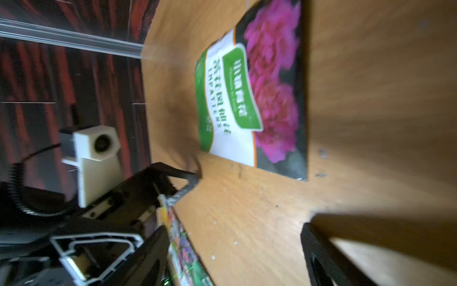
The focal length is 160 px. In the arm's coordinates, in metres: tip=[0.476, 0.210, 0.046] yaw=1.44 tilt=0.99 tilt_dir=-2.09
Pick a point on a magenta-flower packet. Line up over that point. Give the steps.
Magenta-flower packet: pixel (248, 80)
Spot straight below the gripper: (274, 211)
Error right in the picture ≈ -0.020 m
Error up in the picture ≈ 0.087 m
Picture right, in the arm's axes = (cos(yaw), sin(yaw)) = (cos(1.44), sin(1.44)) = (0.130, 0.991)
Picture up, in the arm's axes = (-sin(yaw), cos(yaw)) = (-0.991, 0.130)
Move = error right * picture right + error up * picture up = -0.020 * (0.130, 0.991) + 0.087 * (-0.991, 0.130) = (-0.089, -0.009) m
New position = tip + move = (0.476, 0.210) + (-0.089, -0.009) = (0.387, 0.201) m
Distance to move = sqrt((-0.089)^2 + (-0.009)^2) = 0.089 m
Lined up before moving (within 0.02 m)? 0.089 >= 0.02, so no
